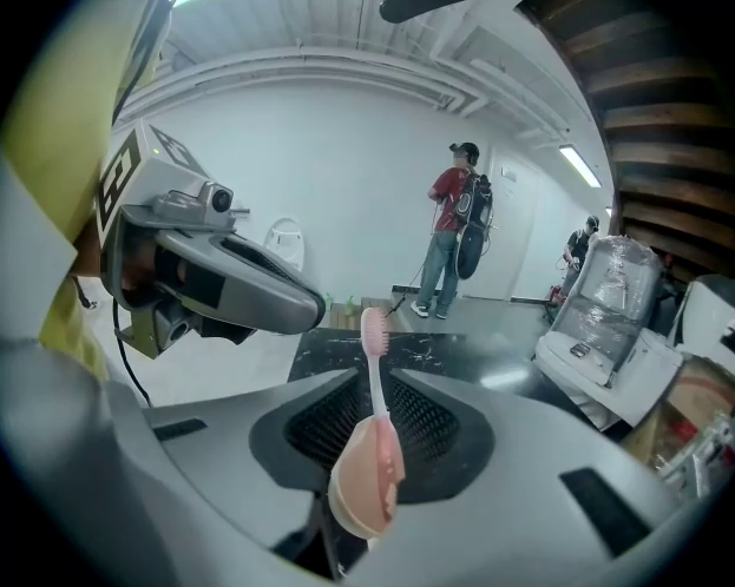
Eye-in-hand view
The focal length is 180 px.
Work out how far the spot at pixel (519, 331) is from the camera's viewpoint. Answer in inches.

I'd estimate 70.9 inches.

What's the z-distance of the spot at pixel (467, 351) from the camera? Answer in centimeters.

The spot at pixel (467, 351) sits about 32.1 centimeters away.

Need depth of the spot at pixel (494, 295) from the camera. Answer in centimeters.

Estimated at 230.3 centimeters.

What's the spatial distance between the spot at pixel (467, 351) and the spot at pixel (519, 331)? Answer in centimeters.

It comes to 229.1 centimeters.

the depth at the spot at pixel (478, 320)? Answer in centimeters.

That's 187.4 centimeters.

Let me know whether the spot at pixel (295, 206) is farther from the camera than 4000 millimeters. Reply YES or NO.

NO

